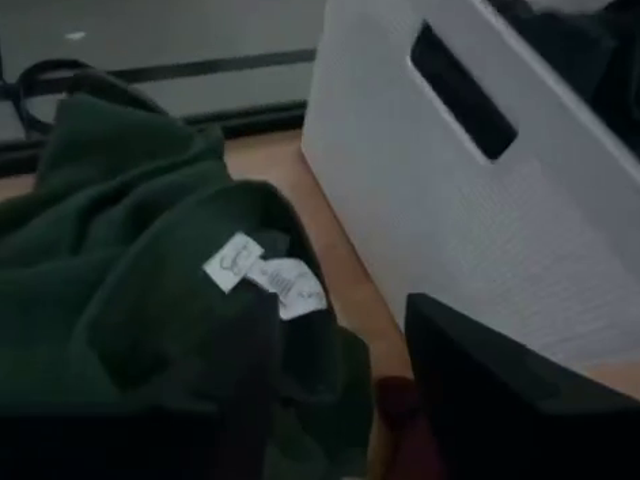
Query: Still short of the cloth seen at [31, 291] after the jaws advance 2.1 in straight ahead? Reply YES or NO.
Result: YES.
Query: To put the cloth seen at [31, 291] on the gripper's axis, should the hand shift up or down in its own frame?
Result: Down.
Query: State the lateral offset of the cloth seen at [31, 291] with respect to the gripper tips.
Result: Left by 14.8 cm.
